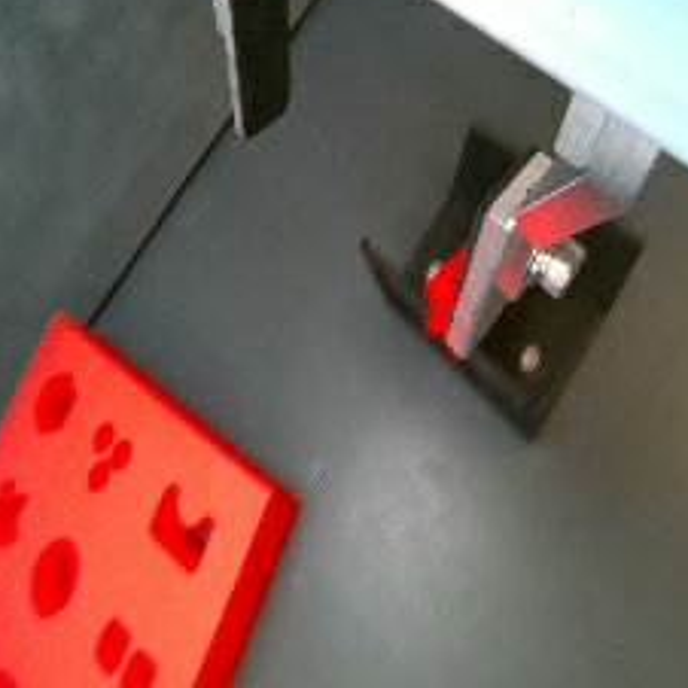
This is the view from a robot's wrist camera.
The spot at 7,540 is 1.8 in above the table.
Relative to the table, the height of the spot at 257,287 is 0.0 in.
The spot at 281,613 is 0.0 in above the table.
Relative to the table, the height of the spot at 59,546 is 1.7 in.
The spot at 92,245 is 1.2 in above the table.
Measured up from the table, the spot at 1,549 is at 2.0 in.
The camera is 12.7 in above the table.
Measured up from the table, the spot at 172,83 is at 1.8 in.
